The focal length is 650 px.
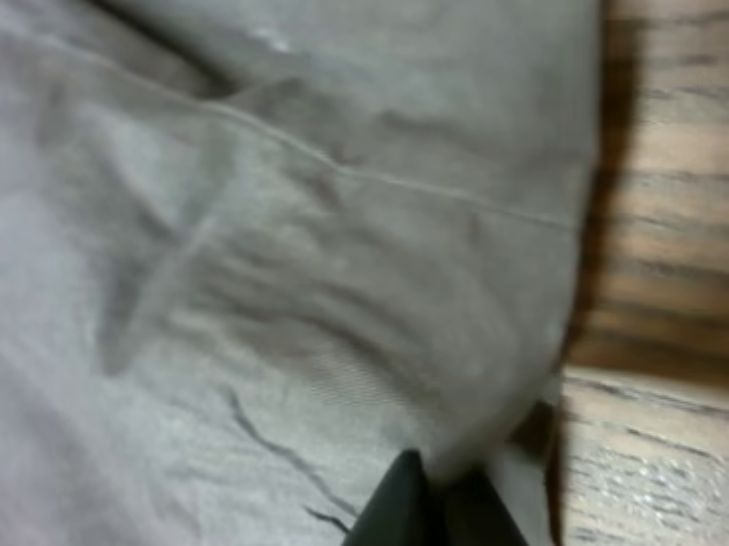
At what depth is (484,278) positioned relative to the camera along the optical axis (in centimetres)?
11.2

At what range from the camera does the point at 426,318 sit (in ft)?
0.397

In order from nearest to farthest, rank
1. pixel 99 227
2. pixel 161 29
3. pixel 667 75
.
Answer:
pixel 667 75
pixel 161 29
pixel 99 227

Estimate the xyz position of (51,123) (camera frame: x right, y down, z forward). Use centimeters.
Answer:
(-7.1, -3.4, 15.5)

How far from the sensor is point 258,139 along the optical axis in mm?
128

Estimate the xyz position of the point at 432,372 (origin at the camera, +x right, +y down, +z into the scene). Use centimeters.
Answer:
(1.3, 1.9, 12.4)

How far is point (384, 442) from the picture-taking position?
0.135 meters

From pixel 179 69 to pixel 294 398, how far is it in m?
0.072

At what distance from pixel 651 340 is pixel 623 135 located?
33 millimetres

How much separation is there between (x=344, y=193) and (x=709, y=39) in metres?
0.066

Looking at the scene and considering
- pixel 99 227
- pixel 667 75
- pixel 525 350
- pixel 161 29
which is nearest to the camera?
pixel 667 75

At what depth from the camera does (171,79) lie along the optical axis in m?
0.134

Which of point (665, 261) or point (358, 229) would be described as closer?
point (665, 261)

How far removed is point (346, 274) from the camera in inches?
5.00

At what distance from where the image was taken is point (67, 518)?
20.4 cm

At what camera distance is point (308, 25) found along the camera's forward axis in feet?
0.379

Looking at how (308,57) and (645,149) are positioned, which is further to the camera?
(308,57)

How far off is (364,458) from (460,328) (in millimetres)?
40

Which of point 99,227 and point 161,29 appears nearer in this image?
point 161,29

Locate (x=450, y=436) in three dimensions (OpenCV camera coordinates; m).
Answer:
(0.017, 0.031, 0.125)

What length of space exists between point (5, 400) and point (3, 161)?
7.4 centimetres

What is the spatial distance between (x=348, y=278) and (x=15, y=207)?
9.6 centimetres

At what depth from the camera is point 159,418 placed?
16.7 cm
